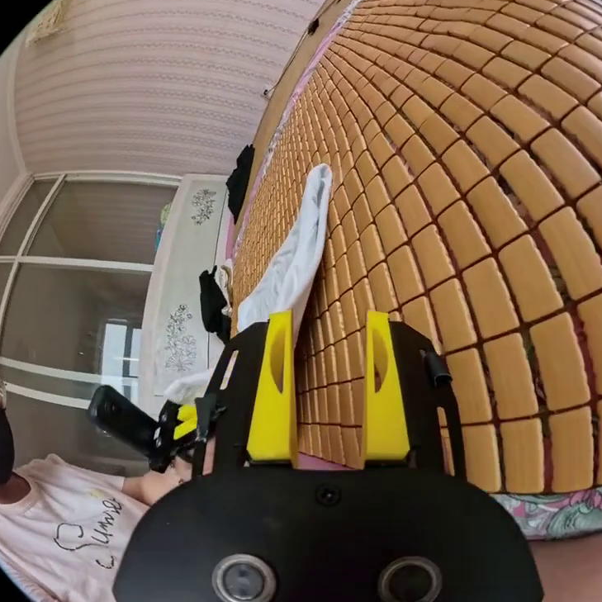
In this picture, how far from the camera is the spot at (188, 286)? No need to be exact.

That's 1.55 meters.

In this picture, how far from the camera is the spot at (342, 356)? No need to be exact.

That's 0.23 meters.

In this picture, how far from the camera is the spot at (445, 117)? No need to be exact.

That's 0.13 meters.

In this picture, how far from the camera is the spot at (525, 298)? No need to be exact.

That's 0.08 meters.

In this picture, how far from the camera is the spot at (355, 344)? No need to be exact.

That's 0.21 meters.

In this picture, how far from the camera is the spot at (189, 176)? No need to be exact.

That's 1.96 meters.

